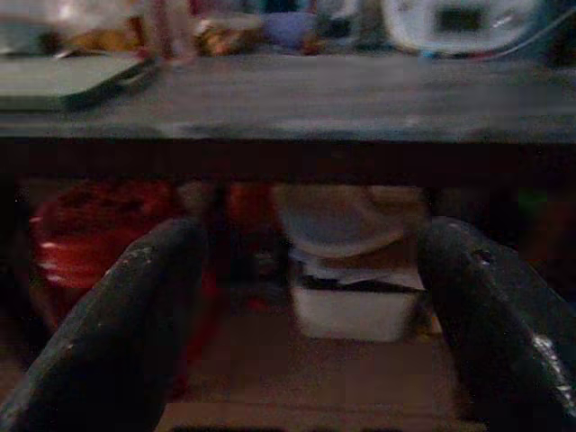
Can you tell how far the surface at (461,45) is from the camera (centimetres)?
71.6 centimetres
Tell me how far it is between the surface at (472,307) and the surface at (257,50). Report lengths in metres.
0.862 metres
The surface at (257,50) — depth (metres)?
0.835 metres
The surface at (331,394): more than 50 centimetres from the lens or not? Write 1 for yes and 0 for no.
1
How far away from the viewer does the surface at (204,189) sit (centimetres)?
100.2 centimetres
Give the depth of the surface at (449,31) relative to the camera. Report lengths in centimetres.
71.8 centimetres
